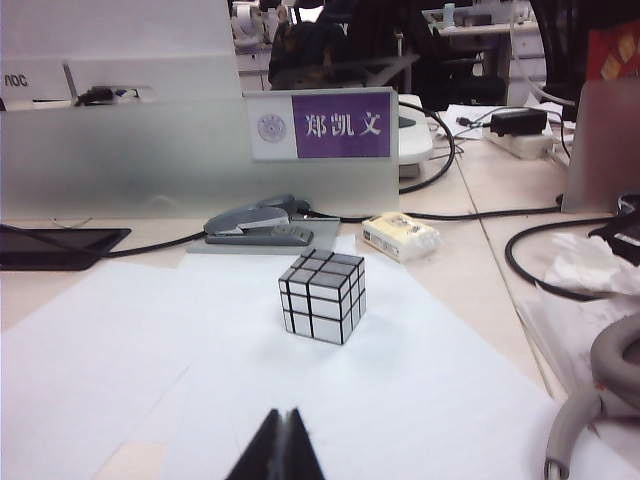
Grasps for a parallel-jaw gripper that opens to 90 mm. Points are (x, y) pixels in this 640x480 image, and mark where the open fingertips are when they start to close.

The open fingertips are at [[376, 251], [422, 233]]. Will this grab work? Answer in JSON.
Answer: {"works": true}

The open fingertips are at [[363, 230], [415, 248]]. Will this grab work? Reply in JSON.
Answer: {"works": false, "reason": "finger_hits_object"}

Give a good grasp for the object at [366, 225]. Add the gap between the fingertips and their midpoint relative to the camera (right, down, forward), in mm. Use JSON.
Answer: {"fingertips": [[388, 261], [451, 245]], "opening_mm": 80, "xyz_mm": [107, 16, 509]}

